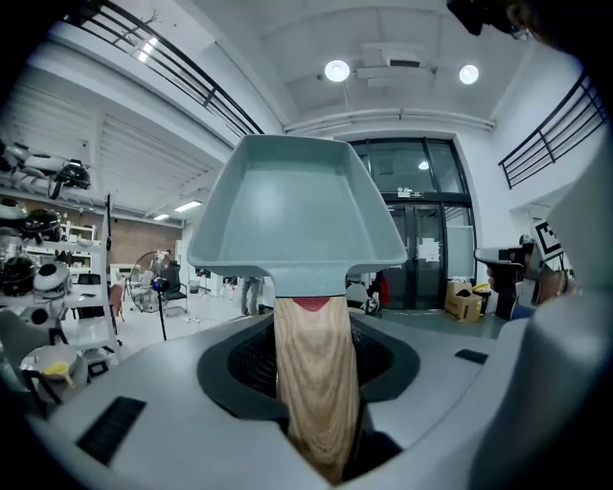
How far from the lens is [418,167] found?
125.83 inches

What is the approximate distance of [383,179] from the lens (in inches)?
137.80

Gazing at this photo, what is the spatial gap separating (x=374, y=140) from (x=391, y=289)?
4.340 meters

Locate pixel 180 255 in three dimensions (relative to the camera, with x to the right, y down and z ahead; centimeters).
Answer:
(-548.8, 49.6, 518.8)

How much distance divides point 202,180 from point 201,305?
3.324 meters

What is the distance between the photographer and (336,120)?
326.5cm

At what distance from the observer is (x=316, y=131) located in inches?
142.99

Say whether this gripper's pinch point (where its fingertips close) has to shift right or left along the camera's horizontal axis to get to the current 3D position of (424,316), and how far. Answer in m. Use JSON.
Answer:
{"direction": "right", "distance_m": 2.554}

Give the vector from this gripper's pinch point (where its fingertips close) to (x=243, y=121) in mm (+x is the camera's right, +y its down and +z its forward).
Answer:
(-1179, -2379, 2016)

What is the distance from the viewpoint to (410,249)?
309.4 centimetres

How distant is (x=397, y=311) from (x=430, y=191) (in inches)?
122.92

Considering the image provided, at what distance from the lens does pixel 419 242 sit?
3025mm

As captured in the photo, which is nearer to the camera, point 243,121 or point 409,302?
point 243,121

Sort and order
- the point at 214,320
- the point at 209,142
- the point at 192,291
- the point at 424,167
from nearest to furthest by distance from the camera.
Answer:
1. the point at 209,142
2. the point at 214,320
3. the point at 424,167
4. the point at 192,291

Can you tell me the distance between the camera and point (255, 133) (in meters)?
2.471

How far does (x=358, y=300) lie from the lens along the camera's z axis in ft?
7.028

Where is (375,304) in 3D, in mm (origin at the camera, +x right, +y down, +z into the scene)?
(1475, 1289, 2747)

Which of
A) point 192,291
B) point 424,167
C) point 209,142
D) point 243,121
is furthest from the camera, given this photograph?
point 192,291

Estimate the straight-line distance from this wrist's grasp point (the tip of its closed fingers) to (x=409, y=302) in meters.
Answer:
4.073

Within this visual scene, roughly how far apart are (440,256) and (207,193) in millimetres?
5925

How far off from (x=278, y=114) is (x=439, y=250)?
5535mm

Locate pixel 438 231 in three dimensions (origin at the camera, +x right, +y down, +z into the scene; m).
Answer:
(3.293, -0.316, 2.864)

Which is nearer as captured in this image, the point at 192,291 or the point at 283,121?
the point at 283,121

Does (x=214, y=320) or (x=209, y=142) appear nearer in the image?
(x=209, y=142)

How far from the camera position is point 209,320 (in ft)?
8.729

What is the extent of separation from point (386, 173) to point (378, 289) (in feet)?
10.090

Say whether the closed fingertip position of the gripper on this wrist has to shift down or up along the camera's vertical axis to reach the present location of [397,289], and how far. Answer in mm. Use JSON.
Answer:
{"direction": "down", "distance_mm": 1072}
